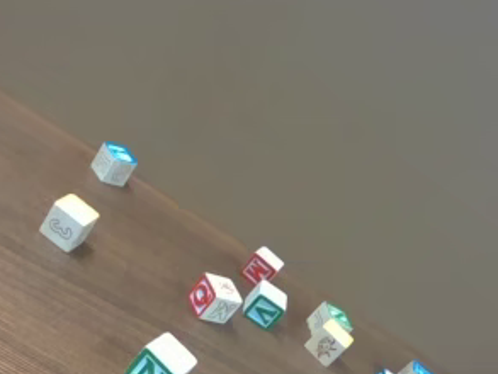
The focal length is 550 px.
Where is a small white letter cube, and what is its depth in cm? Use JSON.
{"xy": [70, 218], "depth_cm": 42.1}
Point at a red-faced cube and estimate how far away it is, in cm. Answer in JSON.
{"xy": [215, 296], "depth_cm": 45.7}
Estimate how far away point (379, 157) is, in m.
0.587
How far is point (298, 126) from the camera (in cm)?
58.1
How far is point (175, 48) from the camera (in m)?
0.557
